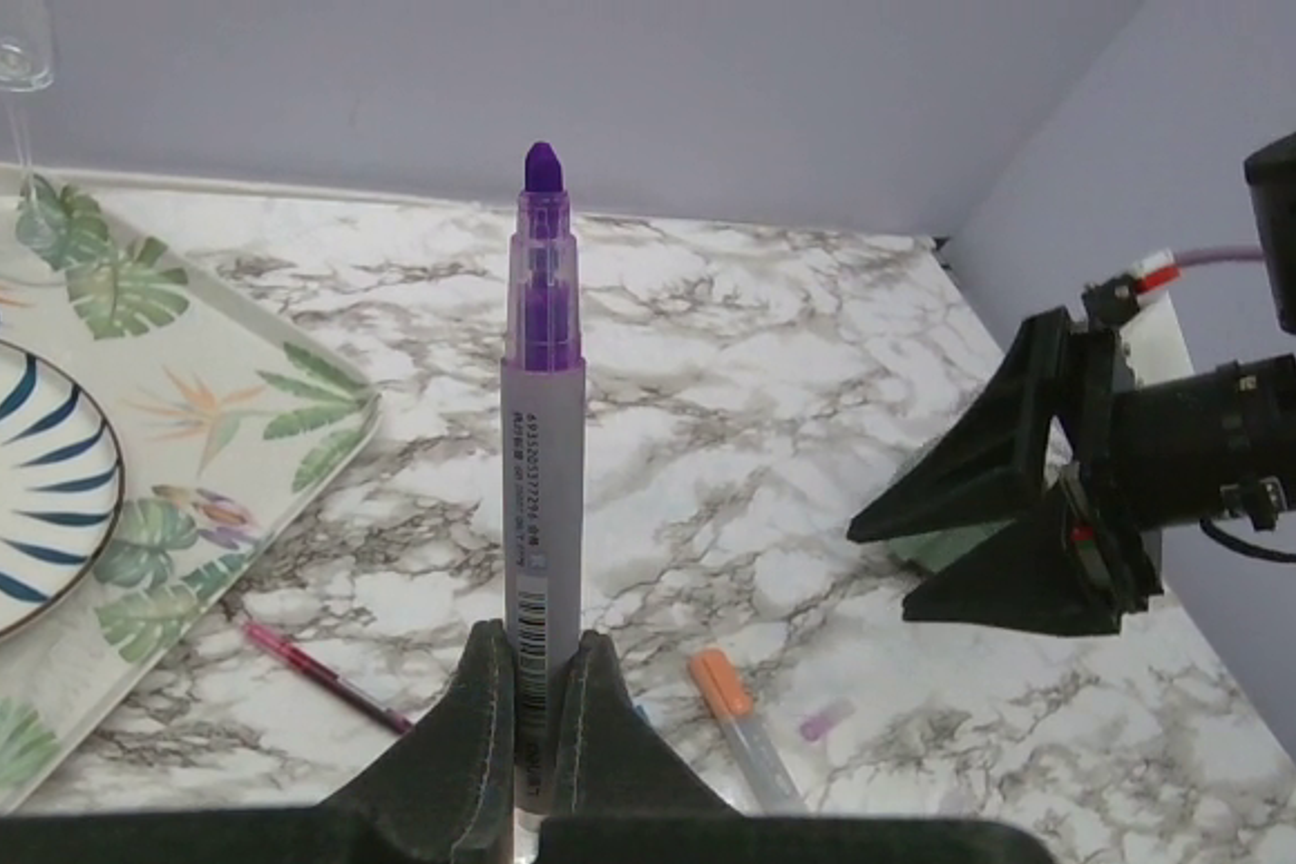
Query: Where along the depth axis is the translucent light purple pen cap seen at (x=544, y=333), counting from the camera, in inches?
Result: 4.2 inches.
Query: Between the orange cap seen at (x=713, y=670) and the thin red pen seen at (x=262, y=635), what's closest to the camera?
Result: The thin red pen.
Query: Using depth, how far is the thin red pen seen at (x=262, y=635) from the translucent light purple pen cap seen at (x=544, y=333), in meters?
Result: 0.392 meters.
